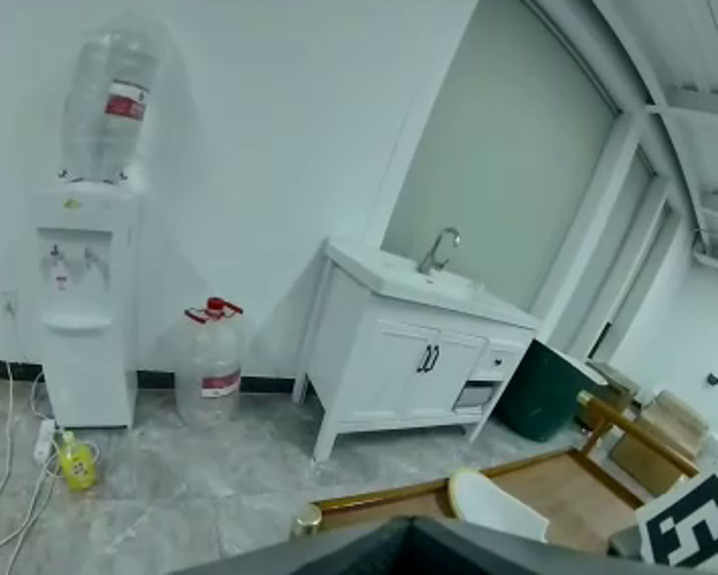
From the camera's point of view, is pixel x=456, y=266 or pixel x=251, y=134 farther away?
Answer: pixel x=456, y=266
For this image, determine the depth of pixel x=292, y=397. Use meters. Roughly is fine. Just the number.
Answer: 1.5
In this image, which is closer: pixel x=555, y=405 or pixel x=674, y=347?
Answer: pixel x=555, y=405
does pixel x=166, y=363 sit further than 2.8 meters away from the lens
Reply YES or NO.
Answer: NO
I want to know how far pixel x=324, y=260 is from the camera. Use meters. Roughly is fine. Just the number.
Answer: 1.4
